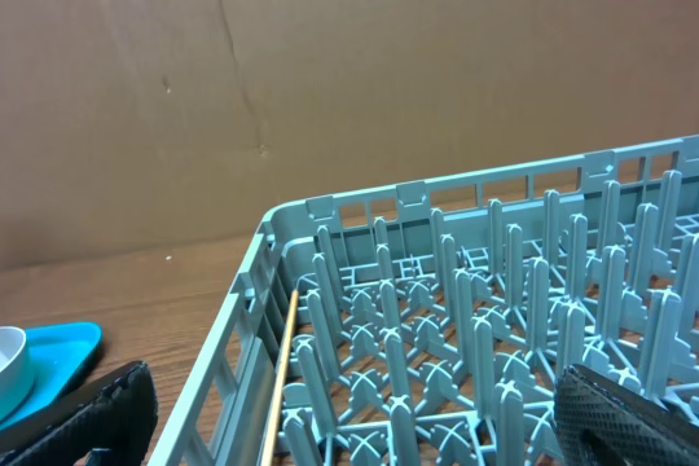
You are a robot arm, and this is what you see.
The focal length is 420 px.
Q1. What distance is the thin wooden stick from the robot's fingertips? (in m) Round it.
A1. 0.23 meters

